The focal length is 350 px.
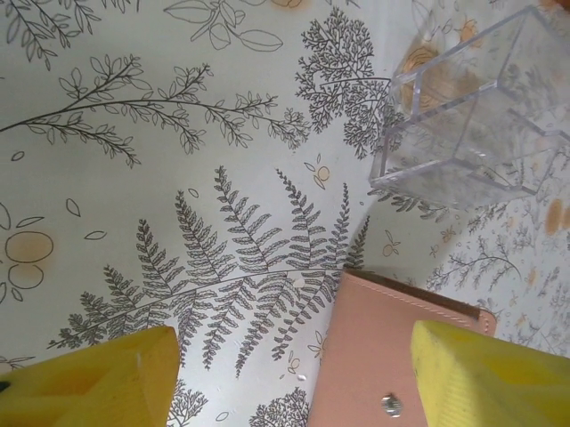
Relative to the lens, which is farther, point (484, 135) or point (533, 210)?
point (533, 210)

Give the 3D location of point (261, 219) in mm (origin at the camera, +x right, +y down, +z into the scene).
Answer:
(-12, 2, 162)

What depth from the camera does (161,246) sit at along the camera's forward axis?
13.9 cm

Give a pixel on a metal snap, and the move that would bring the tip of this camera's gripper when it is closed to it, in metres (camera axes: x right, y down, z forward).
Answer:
(389,405), offset (0.045, 0.053, 0.064)

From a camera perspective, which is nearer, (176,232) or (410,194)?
(176,232)

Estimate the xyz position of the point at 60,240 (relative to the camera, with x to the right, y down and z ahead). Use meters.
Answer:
(-0.079, 0.009, 0.119)

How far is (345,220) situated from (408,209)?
5.4 cm

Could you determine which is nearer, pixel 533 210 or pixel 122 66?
pixel 122 66

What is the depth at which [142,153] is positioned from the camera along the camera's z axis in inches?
5.06

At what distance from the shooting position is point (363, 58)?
0.179m

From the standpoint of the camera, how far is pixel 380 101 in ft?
0.626

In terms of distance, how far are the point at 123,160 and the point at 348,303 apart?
12.9cm

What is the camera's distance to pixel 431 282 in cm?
25.1

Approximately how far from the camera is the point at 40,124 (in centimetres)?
11.0

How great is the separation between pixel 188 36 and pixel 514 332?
0.402 m

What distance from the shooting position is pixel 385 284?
0.178m

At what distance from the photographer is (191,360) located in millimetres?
155

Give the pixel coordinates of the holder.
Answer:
(445, 133)

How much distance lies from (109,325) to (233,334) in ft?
0.183
